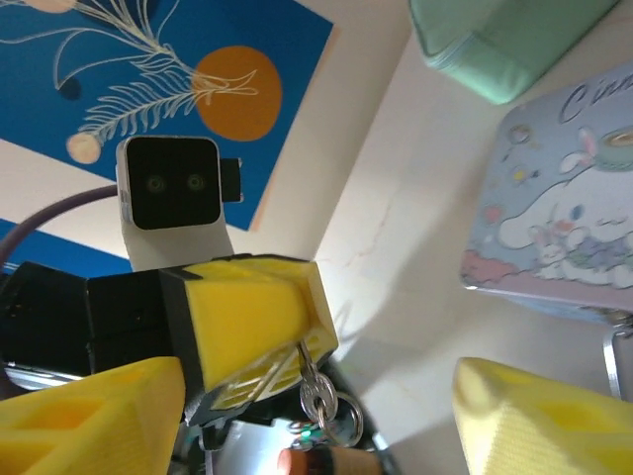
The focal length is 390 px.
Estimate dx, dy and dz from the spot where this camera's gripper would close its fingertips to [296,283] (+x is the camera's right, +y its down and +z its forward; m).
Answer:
(-0.007, -0.020, 0.022)

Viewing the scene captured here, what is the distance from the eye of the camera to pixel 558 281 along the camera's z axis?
7.52 inches

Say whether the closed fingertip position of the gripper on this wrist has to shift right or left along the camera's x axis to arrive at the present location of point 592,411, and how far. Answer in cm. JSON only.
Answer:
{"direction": "right", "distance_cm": 4.8}

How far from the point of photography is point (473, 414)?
84mm

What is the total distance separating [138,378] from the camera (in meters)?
0.079

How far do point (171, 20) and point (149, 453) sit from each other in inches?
28.70

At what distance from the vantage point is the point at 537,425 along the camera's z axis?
6.2 cm

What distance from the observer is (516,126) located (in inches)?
10.07

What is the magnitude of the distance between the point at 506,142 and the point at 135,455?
0.270 metres

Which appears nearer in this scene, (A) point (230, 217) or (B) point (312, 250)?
(A) point (230, 217)

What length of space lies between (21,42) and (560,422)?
0.807 m

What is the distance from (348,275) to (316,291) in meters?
0.461

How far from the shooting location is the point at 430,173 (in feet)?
1.559

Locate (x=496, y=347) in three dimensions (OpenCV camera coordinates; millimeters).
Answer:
(141, 85, 299)

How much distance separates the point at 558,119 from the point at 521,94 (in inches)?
6.82

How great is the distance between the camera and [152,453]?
7.9cm

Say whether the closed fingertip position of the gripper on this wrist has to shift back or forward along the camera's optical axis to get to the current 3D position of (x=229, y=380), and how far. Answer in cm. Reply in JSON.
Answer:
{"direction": "forward", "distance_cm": 2.2}

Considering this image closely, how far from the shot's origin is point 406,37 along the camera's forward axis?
74.7cm

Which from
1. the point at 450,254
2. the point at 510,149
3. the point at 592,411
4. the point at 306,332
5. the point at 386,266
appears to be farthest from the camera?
the point at 386,266

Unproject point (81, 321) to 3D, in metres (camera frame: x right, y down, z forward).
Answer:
(-0.128, 0.046, 0.211)

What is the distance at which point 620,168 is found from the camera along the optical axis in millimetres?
182

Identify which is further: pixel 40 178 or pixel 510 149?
pixel 40 178

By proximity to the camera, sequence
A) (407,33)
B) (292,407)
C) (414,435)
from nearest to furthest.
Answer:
(414,435) < (292,407) < (407,33)

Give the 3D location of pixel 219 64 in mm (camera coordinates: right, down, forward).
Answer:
(-167, -302, 676)

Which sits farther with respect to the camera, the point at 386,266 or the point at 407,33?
the point at 407,33

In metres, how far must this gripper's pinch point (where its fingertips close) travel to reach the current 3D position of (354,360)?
0.409

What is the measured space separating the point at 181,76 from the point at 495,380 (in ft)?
2.341
